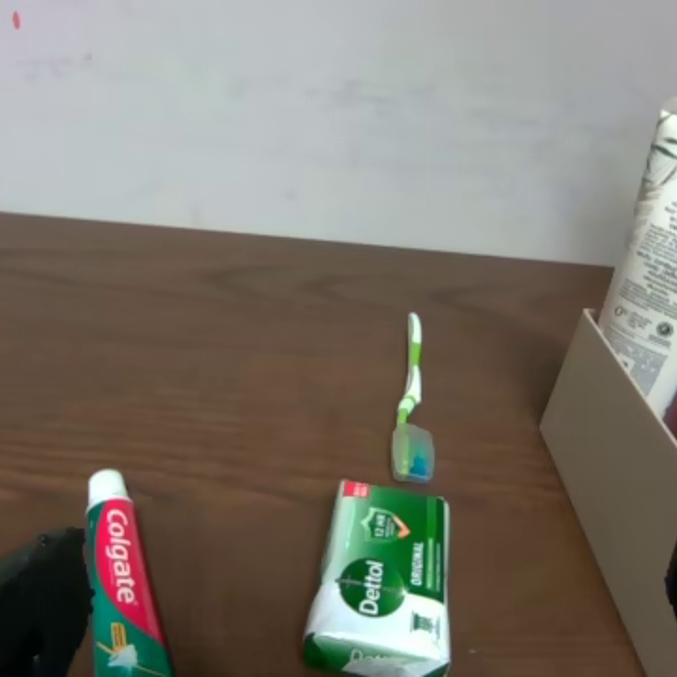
Question: What is the remaining forward travel for the fingers to reach the toothbrush @ <412, 399>?
[A] 55.6 cm
[B] 27.7 cm
Answer: B

Question: In the end effector's frame, what displacement reaches the green soap packet @ <378, 602>?
[A] right: 0.5 cm, up: 13.1 cm, forward: 10.3 cm
[B] right: 0.5 cm, down: 13.1 cm, forward: 10.3 cm
Answer: B

Question: Lateral offset, tool tip to the toothpaste tube @ <119, 593>?
[A] left: 10.0 cm
[B] right: 10.0 cm
Answer: A

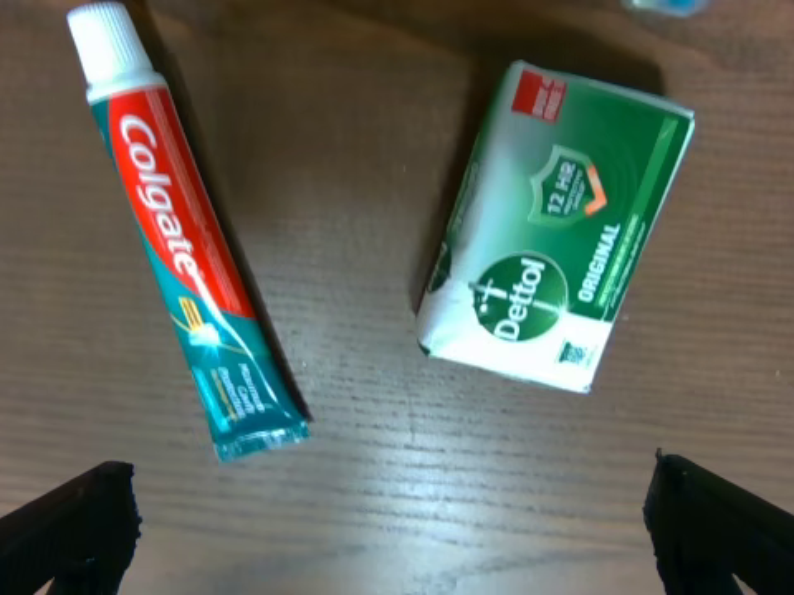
Question: What is the remaining forward travel for the fingers to reach the toothpaste @ <186, 248>?
[A] 7.7 cm
[B] 4.3 cm
Answer: A

Question: Lateral offset, tool tip to the toothpaste @ <186, 248>?
[A] left: 5.7 cm
[B] right: 5.7 cm
Answer: A

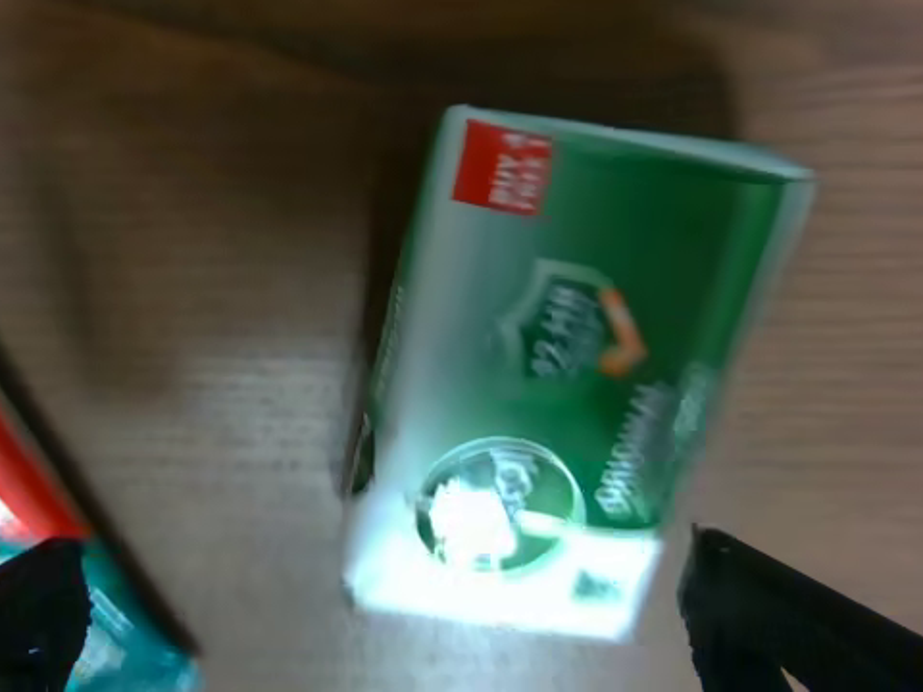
Question: What is the remaining forward travel for the fingers to reach the green-and-white packet @ <560, 366>?
Answer: 1.3 cm

Question: Lateral offset, tool tip to the green-and-white packet @ <560, 366>?
[A] left: 2.9 cm
[B] right: 2.9 cm
Answer: B

